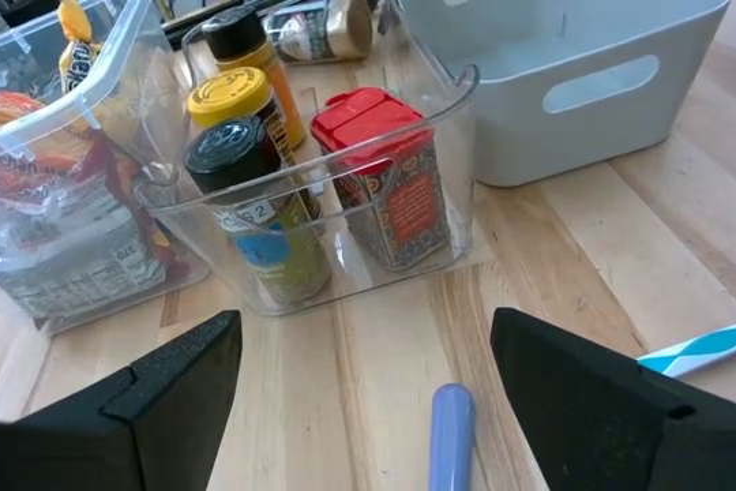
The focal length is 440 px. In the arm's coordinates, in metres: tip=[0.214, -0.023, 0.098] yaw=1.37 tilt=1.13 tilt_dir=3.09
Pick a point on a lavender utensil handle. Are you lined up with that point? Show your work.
Lavender utensil handle: pixel (453, 423)
Where the gripper would land if it went straight down: (429, 465)
Offset right in the picture ~ 0.013 m
Offset up in the picture ~ 0.016 m
Picture right, in the arm's axes = (cos(yaw), sin(yaw)) = (cos(1.37), sin(1.37)) = (0.199, 0.980)
Picture up, in the arm's axes = (-sin(yaw), cos(yaw)) = (-0.980, 0.199)
Move = offset right * picture right + offset up * picture up = 0.013 * (0.199, 0.980) + 0.016 * (-0.980, 0.199) = (-0.013, 0.016) m
Target = tip + move = (0.214, -0.023) + (-0.013, 0.016) = (0.201, -0.007) m
Length of the move = sqrt((-0.013)**2 + 0.016**2) = 0.021 m
Lined up (within 0.02 m)? 0.021 >= 0.02, so no
